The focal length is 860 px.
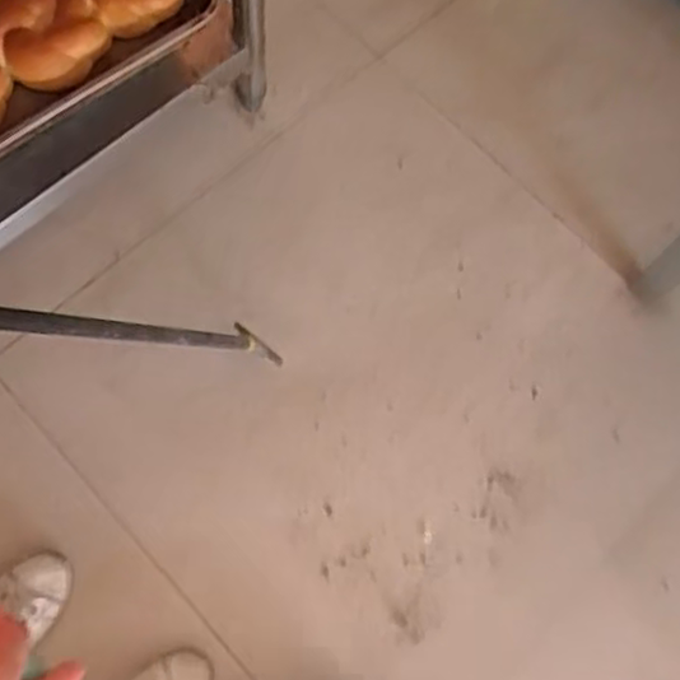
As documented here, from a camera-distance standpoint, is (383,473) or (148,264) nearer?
(383,473)

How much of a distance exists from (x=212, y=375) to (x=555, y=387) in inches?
19.12

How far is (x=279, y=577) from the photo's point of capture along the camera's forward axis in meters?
1.148

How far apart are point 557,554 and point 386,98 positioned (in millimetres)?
782

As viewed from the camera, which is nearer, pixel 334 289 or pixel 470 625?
pixel 470 625

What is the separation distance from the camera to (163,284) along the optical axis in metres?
1.308

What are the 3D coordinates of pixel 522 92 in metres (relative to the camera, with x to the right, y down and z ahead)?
(0.310, -0.422, 1.426)

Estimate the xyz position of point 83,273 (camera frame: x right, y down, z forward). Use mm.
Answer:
(-390, -103, 1292)

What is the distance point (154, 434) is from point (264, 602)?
0.891ft

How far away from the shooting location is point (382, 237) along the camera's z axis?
4.409 ft

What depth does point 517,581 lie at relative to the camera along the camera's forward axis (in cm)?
119.2

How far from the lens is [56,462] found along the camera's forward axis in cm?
118.2

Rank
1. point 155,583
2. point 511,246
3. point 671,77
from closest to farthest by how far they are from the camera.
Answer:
point 155,583
point 511,246
point 671,77

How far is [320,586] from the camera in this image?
1.141 metres

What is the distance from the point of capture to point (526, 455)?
119.8 centimetres

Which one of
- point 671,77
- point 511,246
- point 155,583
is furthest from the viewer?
point 671,77

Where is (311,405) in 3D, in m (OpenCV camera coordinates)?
(-0.042, 0.090, 1.234)

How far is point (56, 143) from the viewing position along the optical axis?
1.169 m

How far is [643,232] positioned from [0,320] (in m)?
1.097

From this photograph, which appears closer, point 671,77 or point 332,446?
point 332,446

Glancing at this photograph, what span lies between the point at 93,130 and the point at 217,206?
0.262 metres

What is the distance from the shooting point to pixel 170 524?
1173mm

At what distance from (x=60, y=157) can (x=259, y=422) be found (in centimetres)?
46.4
